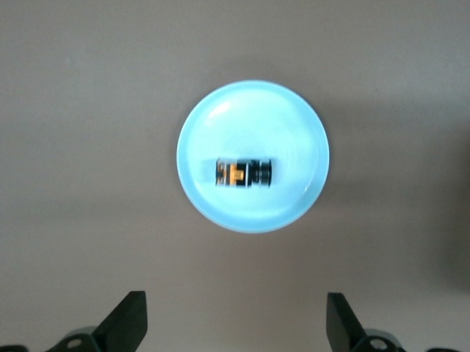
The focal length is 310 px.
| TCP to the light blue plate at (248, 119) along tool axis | 8.8 inches |
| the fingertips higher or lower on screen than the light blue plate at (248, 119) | lower |
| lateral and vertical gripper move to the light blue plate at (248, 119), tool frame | 0.1 inches to the right, then 5.3 inches up |
